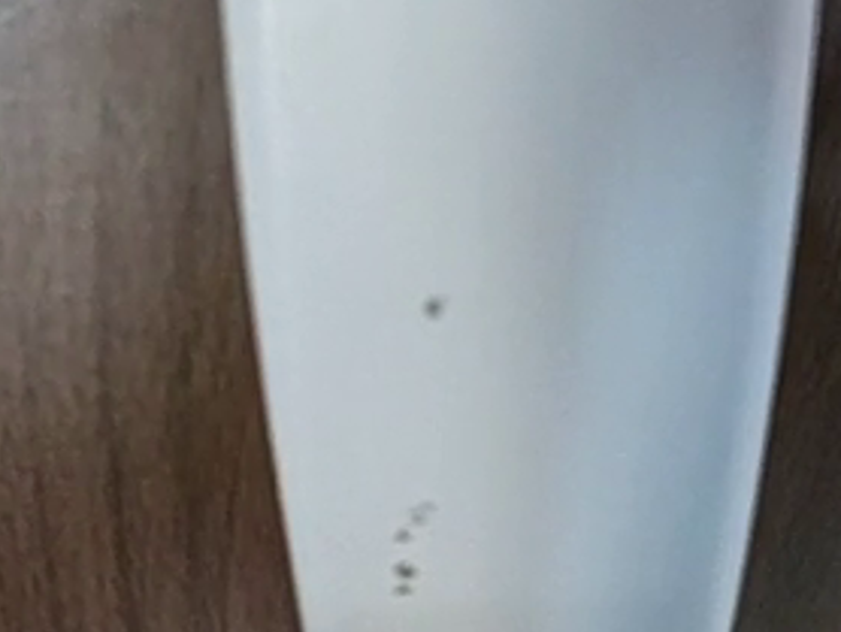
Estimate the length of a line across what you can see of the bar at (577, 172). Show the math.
Actual size ≈ 3.1 cm
Edges: (237, 172), (803, 172)
Size in the image = 803 - 237 = 566 px
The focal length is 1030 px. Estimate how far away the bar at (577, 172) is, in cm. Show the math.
Distance from the camera = focal length × actual size / size in the image = 1030 × 3.1 / 566 = 5.6 cm
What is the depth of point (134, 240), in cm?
7.6
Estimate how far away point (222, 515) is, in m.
0.087
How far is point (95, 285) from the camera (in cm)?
7.7
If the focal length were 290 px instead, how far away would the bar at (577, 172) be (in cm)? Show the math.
Distance from the camera = focal length × actual size / size in the image = 290 × 3.1 / 566 = 1.6 cm
